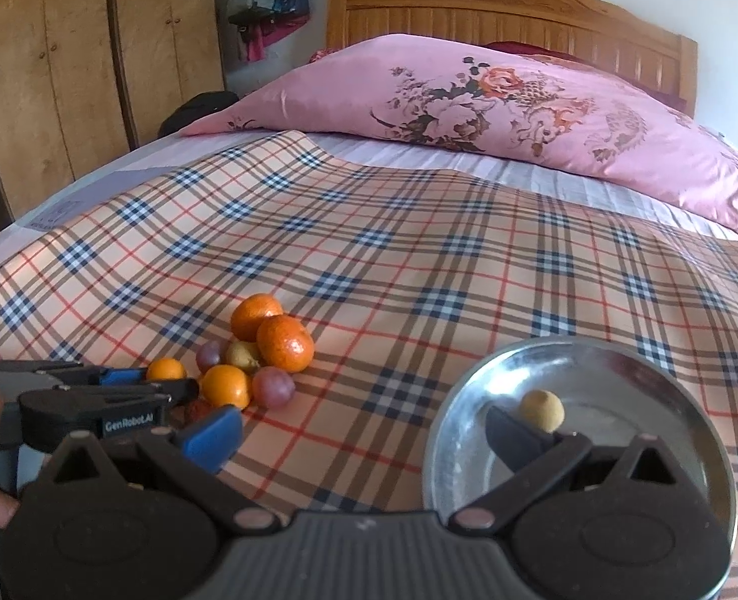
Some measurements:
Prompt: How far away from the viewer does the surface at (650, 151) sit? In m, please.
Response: 0.584 m

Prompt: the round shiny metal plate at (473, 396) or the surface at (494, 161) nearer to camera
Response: The round shiny metal plate at (473, 396)

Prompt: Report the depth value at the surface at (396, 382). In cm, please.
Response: 25.4 cm

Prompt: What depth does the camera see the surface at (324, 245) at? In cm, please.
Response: 41.2 cm

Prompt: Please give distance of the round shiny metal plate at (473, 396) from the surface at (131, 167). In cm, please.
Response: 100.1 cm

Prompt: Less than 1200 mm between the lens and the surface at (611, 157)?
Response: Yes

